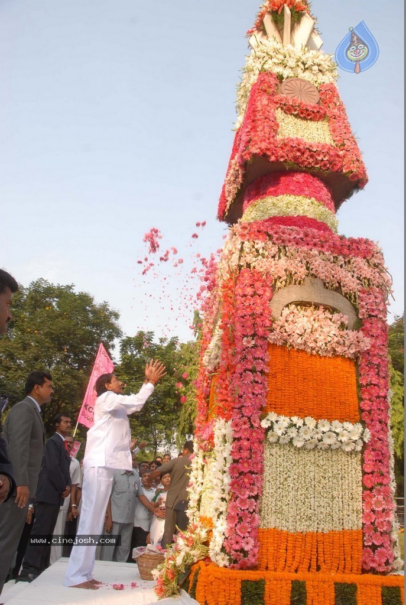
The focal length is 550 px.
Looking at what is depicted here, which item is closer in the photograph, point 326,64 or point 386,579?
point 386,579

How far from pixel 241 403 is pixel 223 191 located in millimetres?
4063

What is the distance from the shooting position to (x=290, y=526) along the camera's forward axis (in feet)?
18.6

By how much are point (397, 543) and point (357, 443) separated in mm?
1190

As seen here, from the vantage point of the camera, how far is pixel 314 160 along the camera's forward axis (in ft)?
23.3

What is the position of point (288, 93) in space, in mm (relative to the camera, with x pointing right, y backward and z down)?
(1198, -7633, -2928)

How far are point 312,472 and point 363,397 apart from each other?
1064 mm

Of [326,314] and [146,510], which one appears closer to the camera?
[326,314]

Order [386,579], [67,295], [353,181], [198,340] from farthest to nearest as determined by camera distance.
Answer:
[67,295] > [198,340] > [353,181] > [386,579]

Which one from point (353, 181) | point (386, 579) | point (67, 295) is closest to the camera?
point (386, 579)

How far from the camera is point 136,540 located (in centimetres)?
908

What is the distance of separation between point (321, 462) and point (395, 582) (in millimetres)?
1384

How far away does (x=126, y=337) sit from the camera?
27188 mm

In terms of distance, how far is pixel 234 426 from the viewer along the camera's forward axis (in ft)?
19.1

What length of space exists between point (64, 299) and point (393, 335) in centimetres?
1539

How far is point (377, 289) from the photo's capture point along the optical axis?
6.71 meters

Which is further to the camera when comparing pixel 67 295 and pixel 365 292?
pixel 67 295

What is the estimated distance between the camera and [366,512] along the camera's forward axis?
232 inches

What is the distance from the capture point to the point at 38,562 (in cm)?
723

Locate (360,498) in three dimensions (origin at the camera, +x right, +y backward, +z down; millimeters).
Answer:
(1720, -5953, 2136)

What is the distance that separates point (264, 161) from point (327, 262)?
1663 mm

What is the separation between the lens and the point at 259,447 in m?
5.78

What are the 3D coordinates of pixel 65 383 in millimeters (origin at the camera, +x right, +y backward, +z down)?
(-5657, -22531, 3328)
